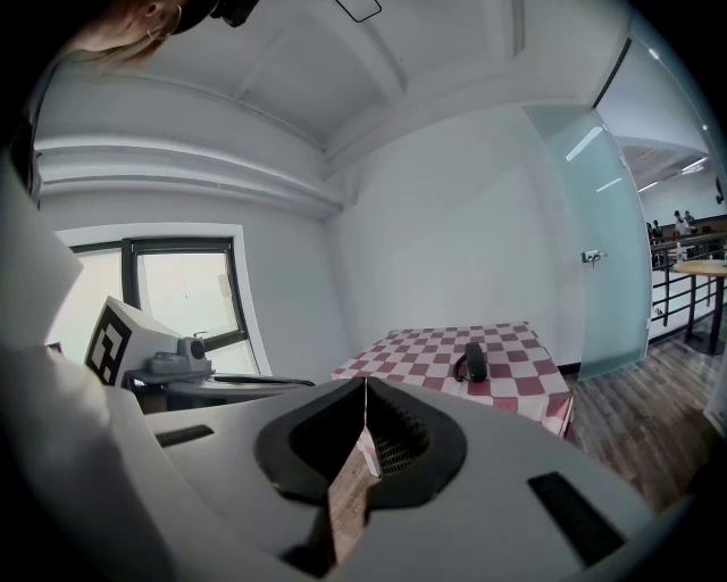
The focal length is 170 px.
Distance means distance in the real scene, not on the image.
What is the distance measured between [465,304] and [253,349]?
1.90 m

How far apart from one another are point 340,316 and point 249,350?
3.502ft

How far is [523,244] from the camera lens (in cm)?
104.0

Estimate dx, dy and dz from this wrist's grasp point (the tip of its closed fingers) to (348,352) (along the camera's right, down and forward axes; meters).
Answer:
(-0.208, 0.720, 1.969)

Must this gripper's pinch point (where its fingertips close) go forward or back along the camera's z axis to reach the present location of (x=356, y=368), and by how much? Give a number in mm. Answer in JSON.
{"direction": "forward", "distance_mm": 594}

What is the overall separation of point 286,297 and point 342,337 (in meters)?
0.86

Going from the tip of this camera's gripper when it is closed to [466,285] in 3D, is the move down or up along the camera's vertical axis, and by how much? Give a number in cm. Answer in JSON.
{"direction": "up", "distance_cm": 9.9}

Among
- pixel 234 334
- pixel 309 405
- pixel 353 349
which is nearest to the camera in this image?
pixel 309 405

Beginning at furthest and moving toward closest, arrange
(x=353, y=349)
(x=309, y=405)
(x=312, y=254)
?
(x=353, y=349) > (x=312, y=254) > (x=309, y=405)

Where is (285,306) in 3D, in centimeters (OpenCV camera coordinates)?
(-71.8, 13.6, 146.3)

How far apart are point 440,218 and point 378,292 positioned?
92.6 centimetres

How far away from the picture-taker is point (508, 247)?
1.11m

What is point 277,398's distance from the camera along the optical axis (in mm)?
66

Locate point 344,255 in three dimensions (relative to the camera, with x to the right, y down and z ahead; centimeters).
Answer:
(-23.9, -41.9, 195.7)

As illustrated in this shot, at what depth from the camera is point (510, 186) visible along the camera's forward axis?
39.50 inches

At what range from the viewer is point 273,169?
1042 millimetres

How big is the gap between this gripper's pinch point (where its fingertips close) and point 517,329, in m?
0.92

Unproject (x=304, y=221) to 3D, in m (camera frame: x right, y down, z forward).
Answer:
(-0.683, -0.795, 1.806)

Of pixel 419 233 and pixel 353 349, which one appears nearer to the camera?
pixel 419 233

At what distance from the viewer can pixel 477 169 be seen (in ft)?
3.65

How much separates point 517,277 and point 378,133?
2048mm

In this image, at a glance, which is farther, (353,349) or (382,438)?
(353,349)

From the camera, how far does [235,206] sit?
1.14m

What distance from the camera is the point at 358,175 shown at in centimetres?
171.7

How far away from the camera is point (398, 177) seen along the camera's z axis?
4.886 feet

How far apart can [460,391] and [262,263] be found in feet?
5.10

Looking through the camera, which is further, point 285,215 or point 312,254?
point 312,254
